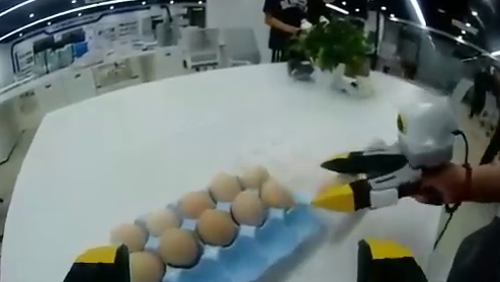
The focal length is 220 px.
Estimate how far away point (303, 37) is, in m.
0.87
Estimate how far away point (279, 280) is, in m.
0.21
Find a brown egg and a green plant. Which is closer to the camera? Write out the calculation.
Brown egg: at (217, 227), depth ≈ 22.3 cm
Green plant: at (331, 44), depth ≈ 76.1 cm
Comparison: 22.3 < 76.1
Closer: brown egg
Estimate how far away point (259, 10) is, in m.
2.81
